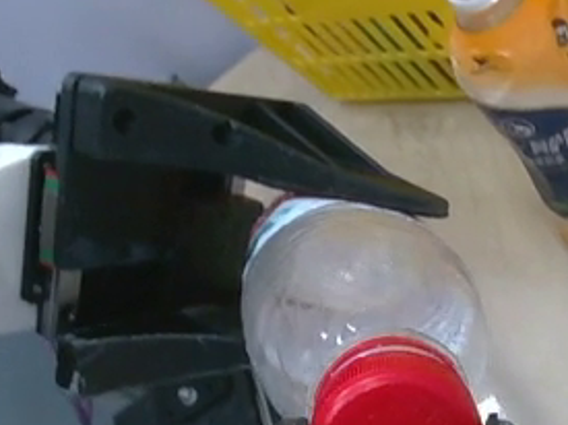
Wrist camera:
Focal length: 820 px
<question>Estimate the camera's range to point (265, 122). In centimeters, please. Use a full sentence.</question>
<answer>The z-distance from the camera to point (265, 122) is 30.6 cm.</answer>
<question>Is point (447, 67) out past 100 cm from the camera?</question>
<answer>no</answer>
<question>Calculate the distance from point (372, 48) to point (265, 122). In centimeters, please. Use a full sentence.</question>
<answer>Measured in 3D, the distance from point (372, 48) to point (265, 122) is 30.8 cm.</answer>
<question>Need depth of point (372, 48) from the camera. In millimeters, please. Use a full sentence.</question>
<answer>Measured from the camera, point (372, 48) is 595 mm away.</answer>
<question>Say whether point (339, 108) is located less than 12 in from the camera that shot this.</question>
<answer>no</answer>
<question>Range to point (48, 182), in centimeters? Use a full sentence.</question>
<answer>The camera sees point (48, 182) at a depth of 26.6 cm.</answer>
